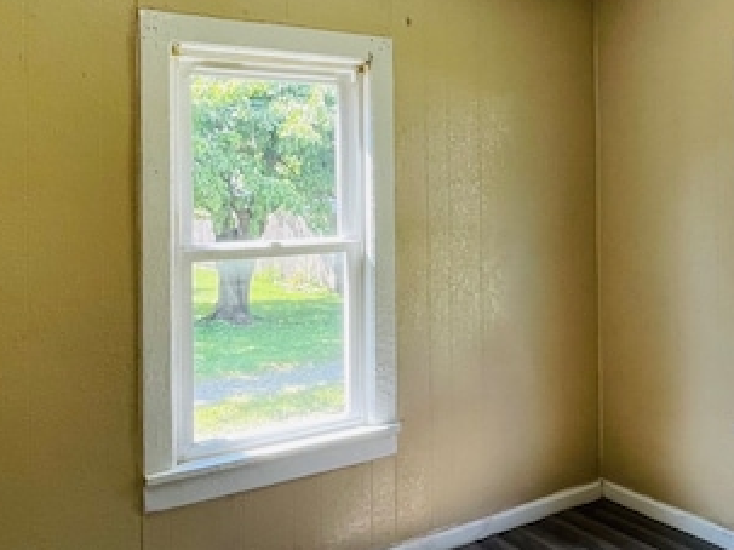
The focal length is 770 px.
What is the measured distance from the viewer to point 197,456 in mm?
2891

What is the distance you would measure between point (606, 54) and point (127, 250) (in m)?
2.30

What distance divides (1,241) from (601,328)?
8.42 ft

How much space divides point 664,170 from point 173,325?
6.94 feet

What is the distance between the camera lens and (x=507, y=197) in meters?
3.37

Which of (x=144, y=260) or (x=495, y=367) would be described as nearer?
(x=144, y=260)

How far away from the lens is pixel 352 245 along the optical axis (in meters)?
3.08

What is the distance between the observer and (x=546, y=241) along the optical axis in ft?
11.5

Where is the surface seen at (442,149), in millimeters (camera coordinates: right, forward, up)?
(323, 3183, 536)

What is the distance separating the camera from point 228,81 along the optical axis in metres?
2.82

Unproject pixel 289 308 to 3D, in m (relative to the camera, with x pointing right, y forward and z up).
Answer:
(-0.28, 3.02, -0.12)

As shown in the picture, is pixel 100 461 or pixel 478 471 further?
pixel 478 471

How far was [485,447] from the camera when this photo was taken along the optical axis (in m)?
3.45

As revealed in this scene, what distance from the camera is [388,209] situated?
10.0 feet

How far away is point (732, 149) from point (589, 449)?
162 cm

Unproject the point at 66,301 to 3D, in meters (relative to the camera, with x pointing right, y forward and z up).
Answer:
(-0.93, 2.59, -0.07)

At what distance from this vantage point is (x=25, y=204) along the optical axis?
2508 millimetres

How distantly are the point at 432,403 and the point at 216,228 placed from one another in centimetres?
116

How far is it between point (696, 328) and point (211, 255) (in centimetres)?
201

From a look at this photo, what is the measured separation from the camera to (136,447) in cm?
274

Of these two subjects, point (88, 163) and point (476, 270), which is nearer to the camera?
point (88, 163)
